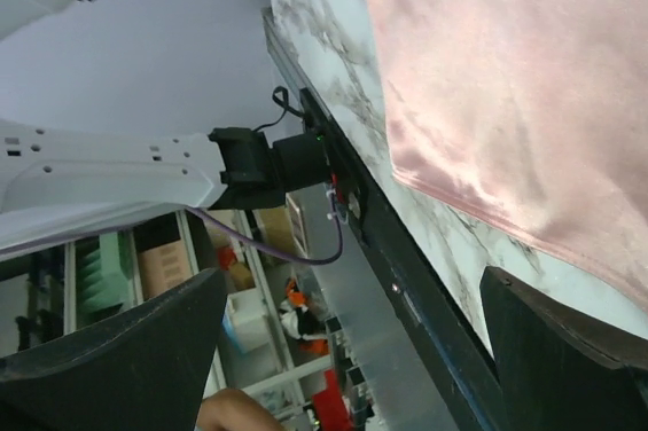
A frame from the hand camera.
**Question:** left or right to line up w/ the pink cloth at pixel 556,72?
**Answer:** right

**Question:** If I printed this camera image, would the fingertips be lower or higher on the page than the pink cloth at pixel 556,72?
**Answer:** lower

